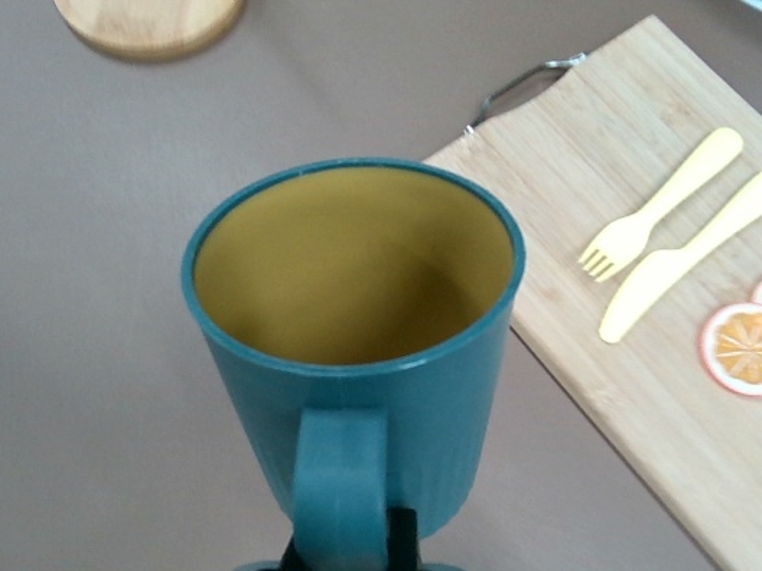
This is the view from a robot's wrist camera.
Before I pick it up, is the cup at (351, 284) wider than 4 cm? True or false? true
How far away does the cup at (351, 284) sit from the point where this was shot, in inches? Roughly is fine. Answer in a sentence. The cup at (351, 284) has a depth from the camera of 7 in.
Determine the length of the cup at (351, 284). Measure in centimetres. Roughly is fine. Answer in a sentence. Tip to tip, the cup at (351, 284) measures about 11 cm.
